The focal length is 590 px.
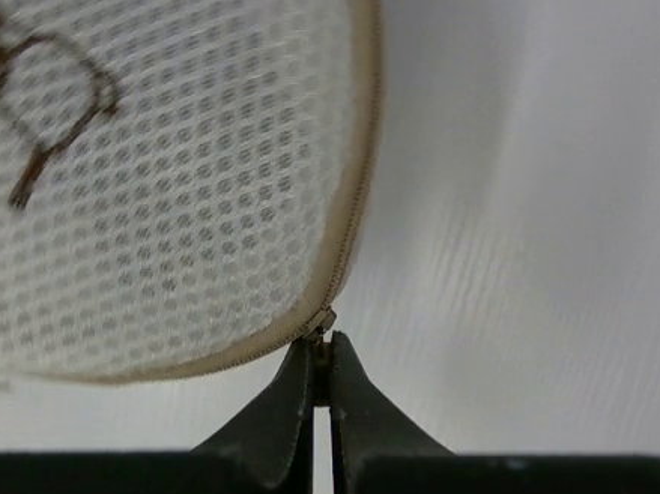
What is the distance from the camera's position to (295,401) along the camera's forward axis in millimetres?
98

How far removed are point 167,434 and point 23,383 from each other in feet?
0.239

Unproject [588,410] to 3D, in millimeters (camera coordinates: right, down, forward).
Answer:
(109, 69, 245)

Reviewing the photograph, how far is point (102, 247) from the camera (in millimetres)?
128

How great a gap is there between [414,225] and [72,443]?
189mm

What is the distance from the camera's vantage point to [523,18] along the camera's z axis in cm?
22.8

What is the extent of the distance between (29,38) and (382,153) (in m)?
0.144

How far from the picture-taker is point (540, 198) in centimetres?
23.6

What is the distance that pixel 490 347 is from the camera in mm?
246

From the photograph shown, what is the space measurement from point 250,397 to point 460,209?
12.3 cm

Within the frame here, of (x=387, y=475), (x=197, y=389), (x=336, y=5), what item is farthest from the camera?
(x=197, y=389)

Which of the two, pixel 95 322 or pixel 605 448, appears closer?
pixel 95 322

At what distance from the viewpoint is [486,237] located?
0.240m

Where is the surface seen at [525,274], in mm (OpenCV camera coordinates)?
(80, 11, 240)

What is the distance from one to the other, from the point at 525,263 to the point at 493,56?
0.273 feet

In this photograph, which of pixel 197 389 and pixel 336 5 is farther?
pixel 197 389

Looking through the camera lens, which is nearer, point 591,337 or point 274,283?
point 274,283

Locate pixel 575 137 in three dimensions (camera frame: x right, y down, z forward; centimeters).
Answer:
(9.6, -4.3, 23.1)

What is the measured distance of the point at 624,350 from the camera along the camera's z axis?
24.0 cm

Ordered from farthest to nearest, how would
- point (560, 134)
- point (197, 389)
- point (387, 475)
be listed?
1. point (197, 389)
2. point (560, 134)
3. point (387, 475)

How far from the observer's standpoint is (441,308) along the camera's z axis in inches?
9.68

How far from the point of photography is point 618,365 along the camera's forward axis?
0.241 metres

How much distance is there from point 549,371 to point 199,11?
199 mm
